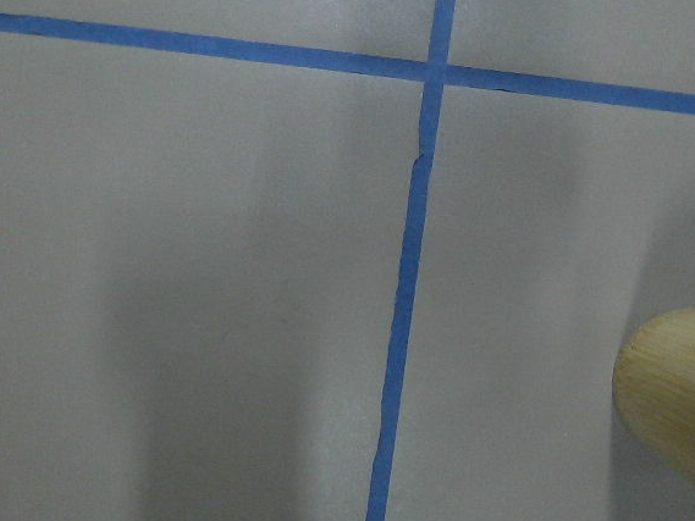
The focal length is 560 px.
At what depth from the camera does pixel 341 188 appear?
0.297 meters

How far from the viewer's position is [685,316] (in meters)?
0.278

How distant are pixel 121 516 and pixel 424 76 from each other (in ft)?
0.941

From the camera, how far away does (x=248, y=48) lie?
0.968ft

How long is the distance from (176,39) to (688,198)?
279 mm

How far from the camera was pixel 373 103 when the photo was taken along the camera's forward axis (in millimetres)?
294

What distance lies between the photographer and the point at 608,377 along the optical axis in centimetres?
29.7

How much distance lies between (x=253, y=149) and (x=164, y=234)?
0.065m

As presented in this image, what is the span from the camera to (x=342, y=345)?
0.301m

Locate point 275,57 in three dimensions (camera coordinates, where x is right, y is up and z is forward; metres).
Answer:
(-0.037, 0.105, 0.295)

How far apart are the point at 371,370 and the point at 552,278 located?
0.107m

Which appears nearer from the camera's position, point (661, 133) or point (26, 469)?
point (661, 133)

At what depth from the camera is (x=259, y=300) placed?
30.1 cm

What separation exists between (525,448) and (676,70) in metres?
0.213

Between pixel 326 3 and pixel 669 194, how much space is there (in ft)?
0.669

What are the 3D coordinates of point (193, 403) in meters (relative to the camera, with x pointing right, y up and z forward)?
(-0.083, -0.077, 0.305)

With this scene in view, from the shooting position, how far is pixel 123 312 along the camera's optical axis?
0.997 ft

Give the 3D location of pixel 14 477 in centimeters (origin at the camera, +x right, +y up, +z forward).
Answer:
(-18.2, -11.9, 31.0)

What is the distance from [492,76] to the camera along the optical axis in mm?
291
